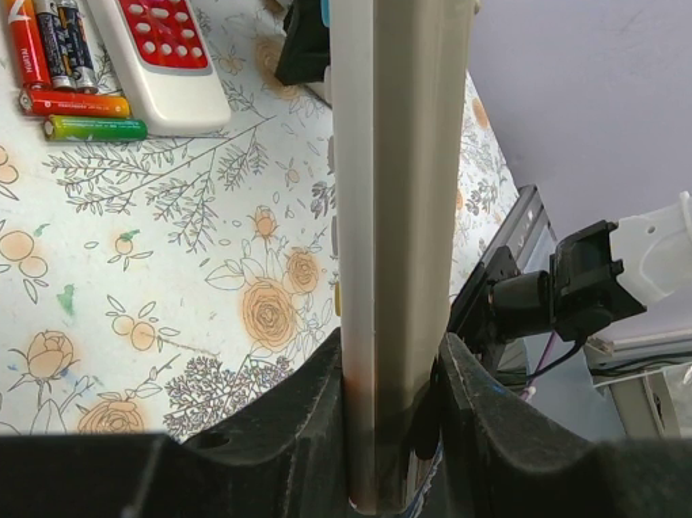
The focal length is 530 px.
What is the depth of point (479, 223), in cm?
58.8
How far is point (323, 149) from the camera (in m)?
0.382
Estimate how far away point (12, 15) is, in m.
0.215
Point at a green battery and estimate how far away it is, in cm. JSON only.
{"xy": [63, 129], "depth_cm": 21.9}
